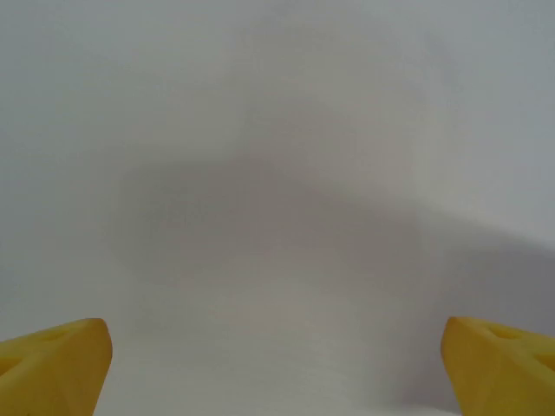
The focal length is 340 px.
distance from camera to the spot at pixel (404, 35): 0.225 m
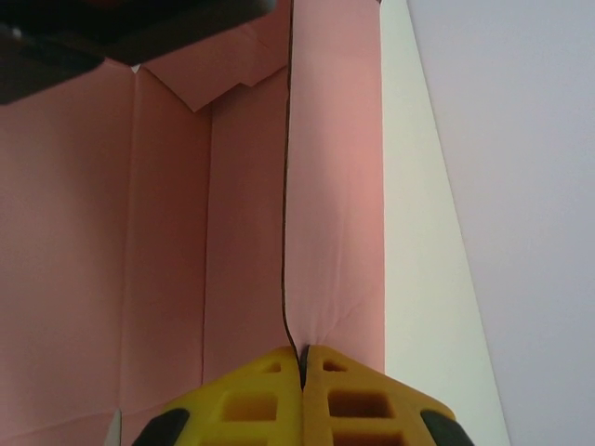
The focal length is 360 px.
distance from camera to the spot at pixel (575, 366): 0.461 m
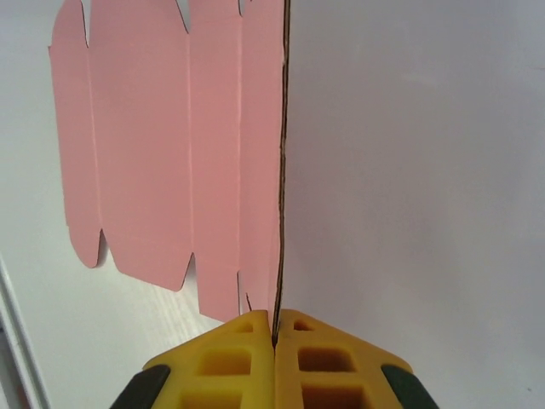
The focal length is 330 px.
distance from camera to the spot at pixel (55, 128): 0.292 m
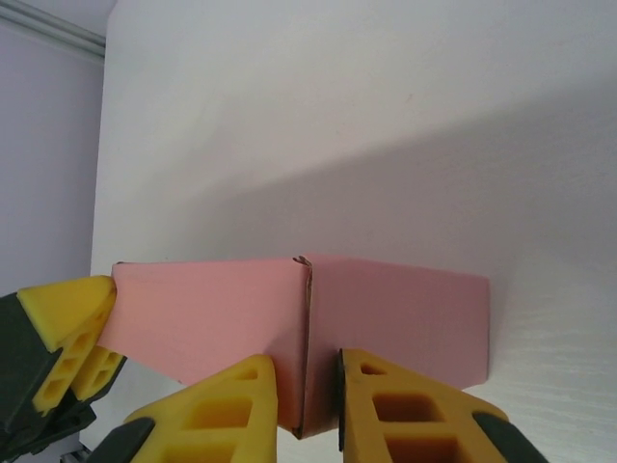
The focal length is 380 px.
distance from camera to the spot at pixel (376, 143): 0.197 m
